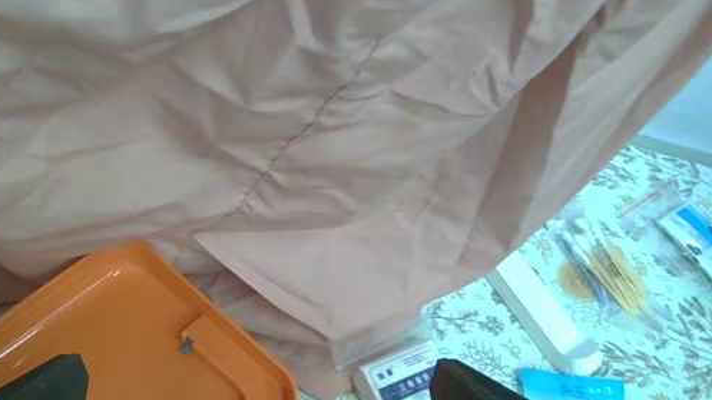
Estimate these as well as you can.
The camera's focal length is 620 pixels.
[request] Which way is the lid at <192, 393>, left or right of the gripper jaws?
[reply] left
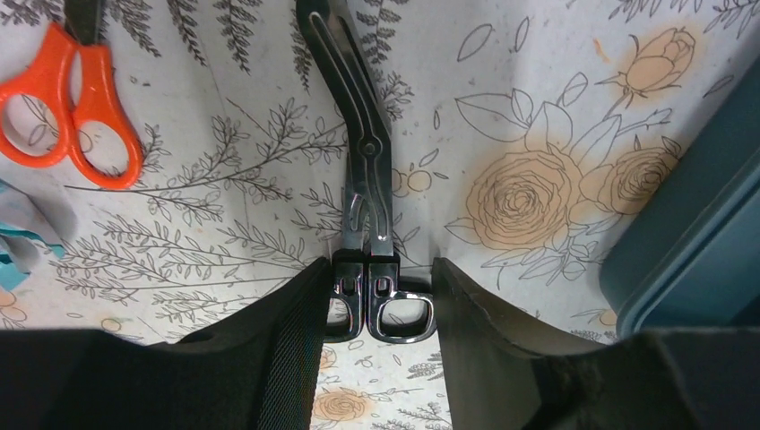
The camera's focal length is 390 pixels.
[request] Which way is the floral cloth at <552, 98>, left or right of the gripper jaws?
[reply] right
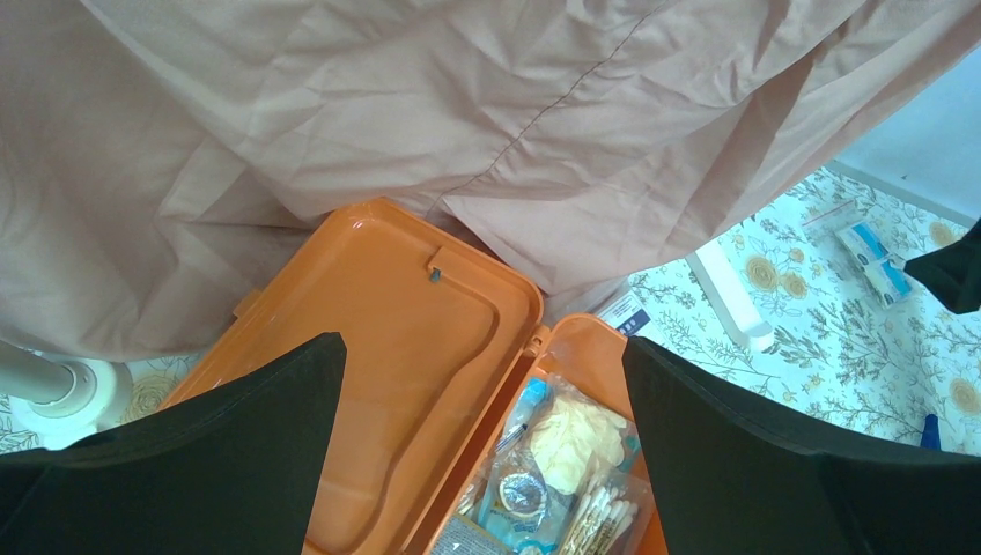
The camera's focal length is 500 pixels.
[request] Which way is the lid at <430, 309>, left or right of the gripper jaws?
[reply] left
